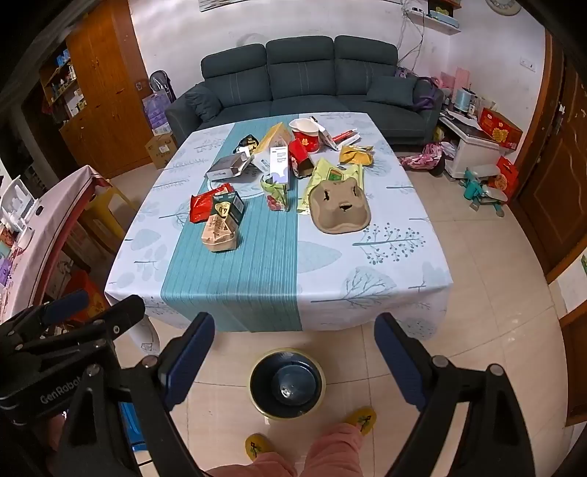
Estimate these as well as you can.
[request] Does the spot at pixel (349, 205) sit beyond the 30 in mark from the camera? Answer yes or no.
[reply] No
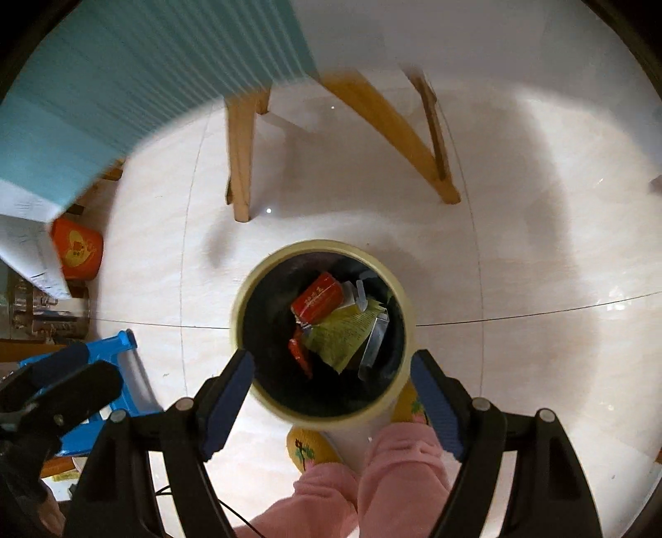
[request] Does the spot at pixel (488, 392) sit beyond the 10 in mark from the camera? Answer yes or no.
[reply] Yes
